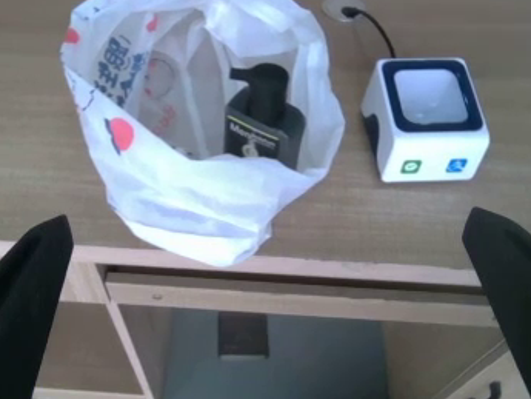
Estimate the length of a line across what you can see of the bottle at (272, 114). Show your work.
True size ~ 6.5 cm
Endpoints: (226, 110), (306, 118)
Apparent size = sqrt((306 - 226)**2 + (118 - 110)**2) = 80 px
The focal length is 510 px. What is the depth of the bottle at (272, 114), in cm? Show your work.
Depth = focal length * true size / apparent size = 510 * 6.5 / 80 = 41.4 cm
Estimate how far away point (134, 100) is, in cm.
52.0
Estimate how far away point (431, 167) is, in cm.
48.4
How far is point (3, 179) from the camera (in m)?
0.498
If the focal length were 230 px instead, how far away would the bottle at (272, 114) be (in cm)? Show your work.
Depth = focal length * true size / apparent size = 230 * 6.5 / 80 = 18.7 cm
